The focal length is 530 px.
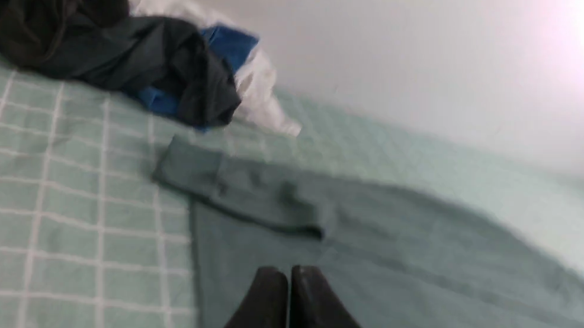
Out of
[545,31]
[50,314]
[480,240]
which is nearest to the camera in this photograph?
[50,314]

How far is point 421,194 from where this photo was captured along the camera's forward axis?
29.25 inches

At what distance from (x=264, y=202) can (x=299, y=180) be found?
0.088 m

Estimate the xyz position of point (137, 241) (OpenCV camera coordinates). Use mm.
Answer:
(-126, 63, 434)

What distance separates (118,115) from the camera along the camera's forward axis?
579 millimetres

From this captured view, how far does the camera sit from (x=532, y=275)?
2.207ft

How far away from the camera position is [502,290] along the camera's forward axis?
0.608 meters

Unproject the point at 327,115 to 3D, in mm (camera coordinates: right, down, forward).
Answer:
(57, -78, 857)

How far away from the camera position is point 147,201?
48.0 cm

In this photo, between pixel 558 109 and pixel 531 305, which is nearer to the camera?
pixel 531 305

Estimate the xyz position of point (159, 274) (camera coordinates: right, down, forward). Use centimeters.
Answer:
(-10.4, 8.6, 41.5)

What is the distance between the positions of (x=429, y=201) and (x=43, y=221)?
1.636 ft

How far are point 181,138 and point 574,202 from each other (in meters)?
0.784

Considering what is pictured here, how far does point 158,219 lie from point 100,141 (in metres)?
0.117

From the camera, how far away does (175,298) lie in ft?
1.314

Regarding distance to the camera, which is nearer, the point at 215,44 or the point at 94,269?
the point at 94,269

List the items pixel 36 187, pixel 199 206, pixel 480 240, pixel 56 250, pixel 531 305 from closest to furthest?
pixel 56 250, pixel 36 187, pixel 199 206, pixel 531 305, pixel 480 240

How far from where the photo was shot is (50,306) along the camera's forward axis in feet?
1.149

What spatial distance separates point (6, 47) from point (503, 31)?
72.8 cm

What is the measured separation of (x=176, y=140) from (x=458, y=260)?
348mm

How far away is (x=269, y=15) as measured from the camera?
0.794 m

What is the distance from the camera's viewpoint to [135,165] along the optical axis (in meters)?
0.518

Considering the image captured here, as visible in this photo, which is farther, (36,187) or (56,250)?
(36,187)
